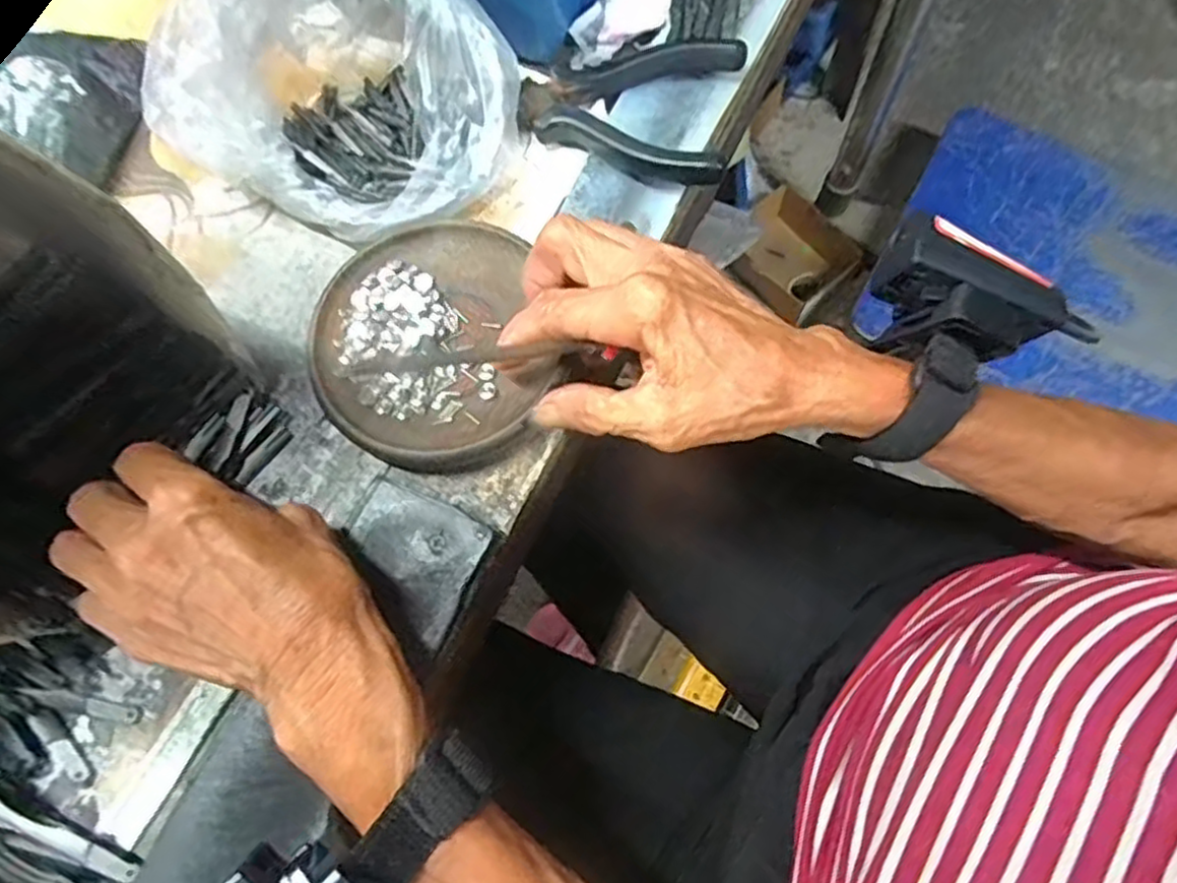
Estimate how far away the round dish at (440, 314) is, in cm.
31.7
